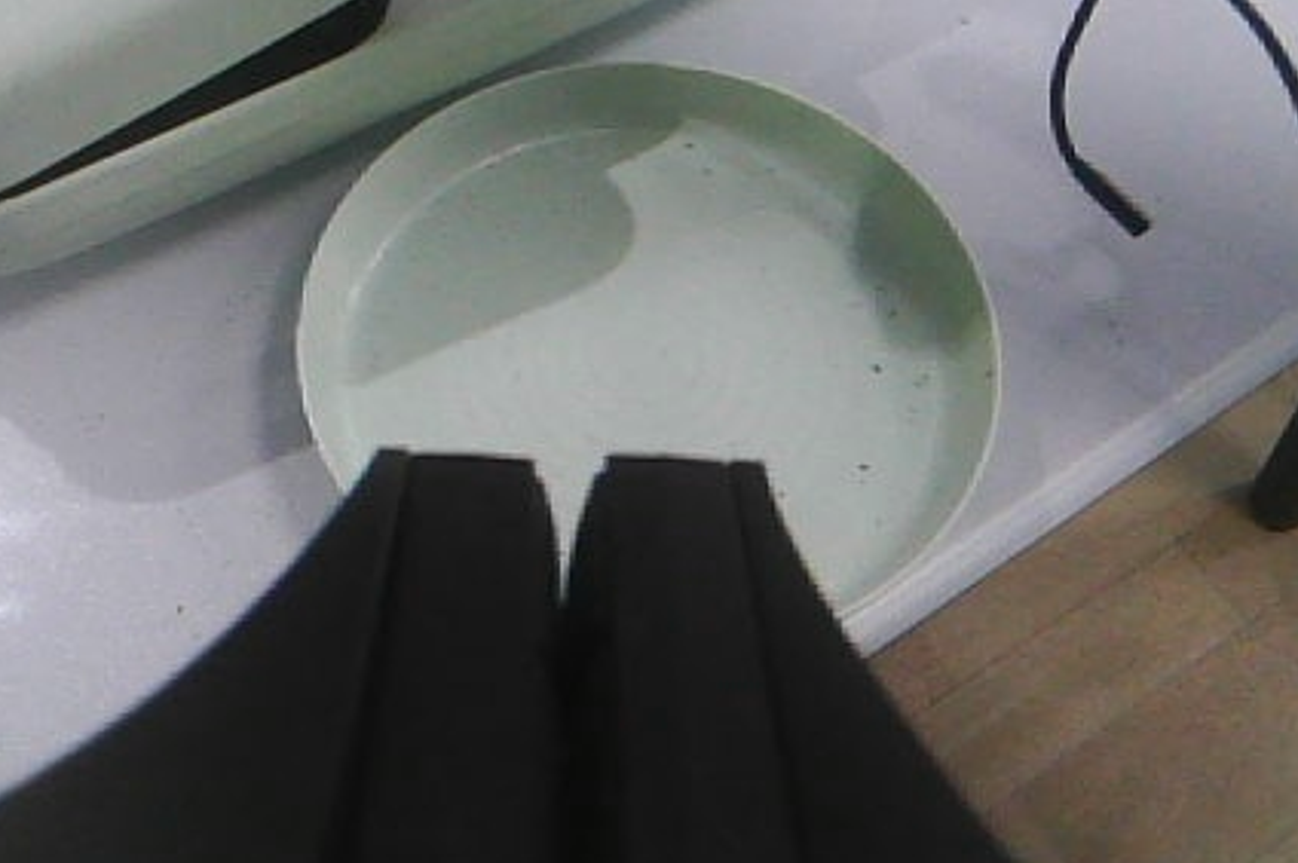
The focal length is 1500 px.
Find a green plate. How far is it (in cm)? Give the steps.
Position in the image: (601, 261)
Edge pixels: (329, 227), (997, 394)
Apparent size = √((997 - 329)² + (394 - 227)²) = 689 px
True size ≈ 18.6 cm
Depth = focal length · true size / apparent size = 1500 · 18.6 / 689 = 40.5 cm
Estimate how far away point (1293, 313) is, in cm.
43.3
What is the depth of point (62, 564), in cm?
37.6
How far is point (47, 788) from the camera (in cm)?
7.4
